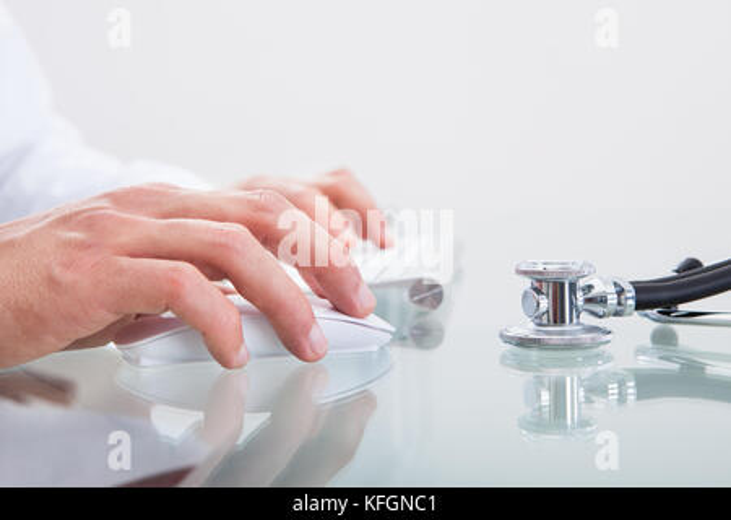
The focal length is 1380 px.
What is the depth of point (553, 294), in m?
0.56
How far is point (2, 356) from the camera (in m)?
0.52
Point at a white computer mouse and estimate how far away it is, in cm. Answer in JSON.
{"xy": [255, 337], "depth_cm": 54.7}
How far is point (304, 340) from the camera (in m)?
0.54
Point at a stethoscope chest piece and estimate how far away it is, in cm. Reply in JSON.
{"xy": [561, 306], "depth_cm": 56.3}
